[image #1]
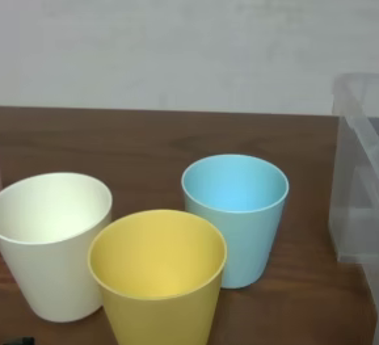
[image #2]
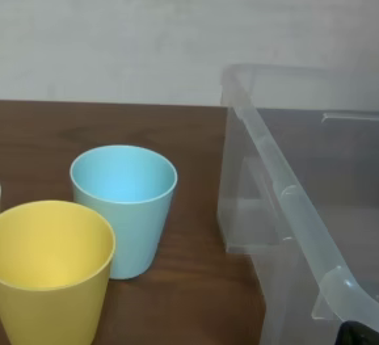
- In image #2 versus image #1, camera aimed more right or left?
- right
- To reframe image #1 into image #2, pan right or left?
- right
